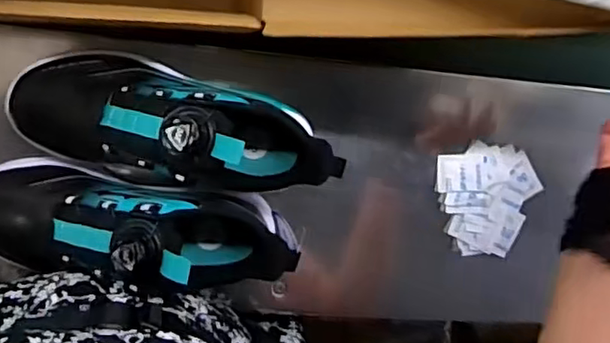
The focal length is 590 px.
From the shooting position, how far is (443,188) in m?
0.57

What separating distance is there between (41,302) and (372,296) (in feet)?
1.48

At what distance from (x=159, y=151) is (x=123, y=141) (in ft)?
0.10

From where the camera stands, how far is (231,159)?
394 millimetres

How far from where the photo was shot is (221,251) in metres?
0.49

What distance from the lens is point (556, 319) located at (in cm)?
40.4

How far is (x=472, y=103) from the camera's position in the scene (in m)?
0.70

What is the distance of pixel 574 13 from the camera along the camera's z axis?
0.44 m

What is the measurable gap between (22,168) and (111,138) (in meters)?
0.10

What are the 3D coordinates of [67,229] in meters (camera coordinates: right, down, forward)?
(-0.175, 0.043, 0.424)

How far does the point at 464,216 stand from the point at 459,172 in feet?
0.14

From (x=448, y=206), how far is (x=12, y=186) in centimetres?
38.6

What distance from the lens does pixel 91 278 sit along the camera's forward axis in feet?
1.40

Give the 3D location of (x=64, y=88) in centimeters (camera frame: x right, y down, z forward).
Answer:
(-18.4, -6.3, 43.5)

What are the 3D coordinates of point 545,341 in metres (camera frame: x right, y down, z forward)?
(0.155, 0.110, 0.411)

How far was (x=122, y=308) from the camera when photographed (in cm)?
38.2

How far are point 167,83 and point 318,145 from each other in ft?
0.41

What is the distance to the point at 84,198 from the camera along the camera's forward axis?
0.42 meters
